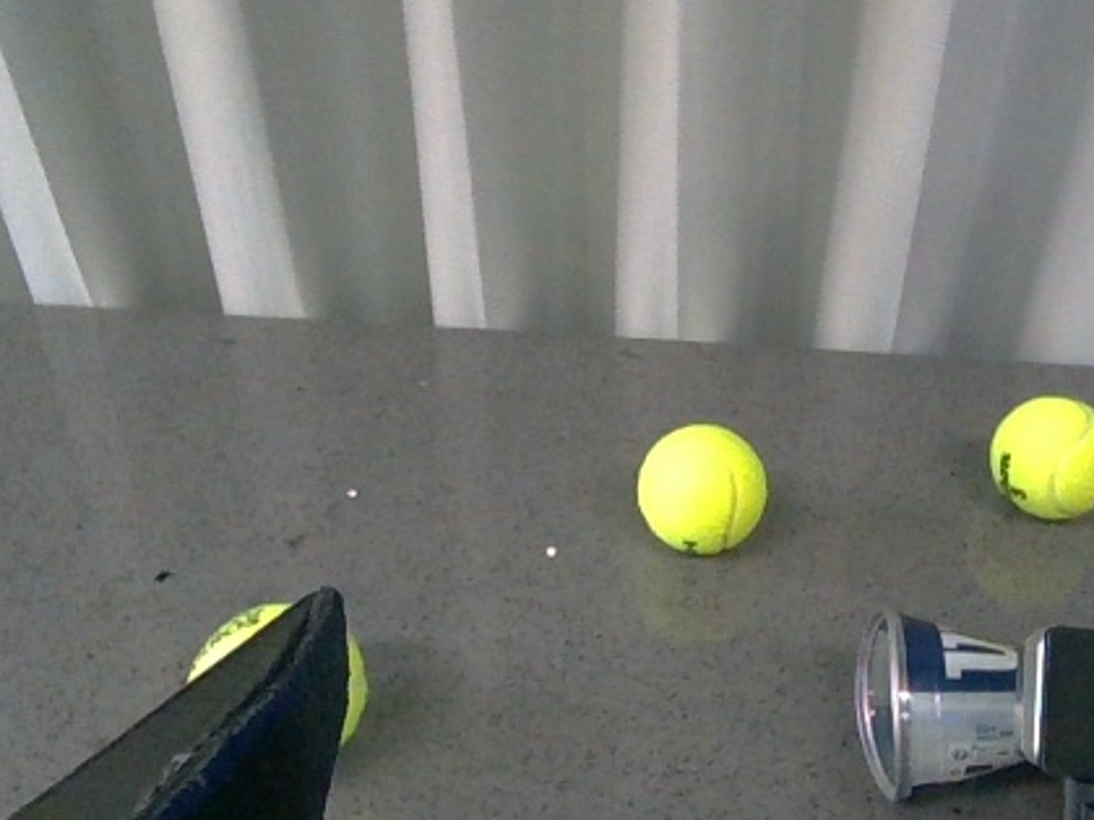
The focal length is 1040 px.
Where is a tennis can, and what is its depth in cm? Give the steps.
Position in the image: (946, 701)
Endpoints: (935, 626), (942, 784)
Apparent size = sqrt((942 - 935)^2 + (784 - 626)^2) = 158 px
True size ≈ 5.9 cm
Depth = focal length * true size / apparent size = 1040 * 5.9 / 158 = 38.8 cm
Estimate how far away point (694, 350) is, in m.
0.755
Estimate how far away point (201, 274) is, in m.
0.780
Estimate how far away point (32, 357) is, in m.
0.702
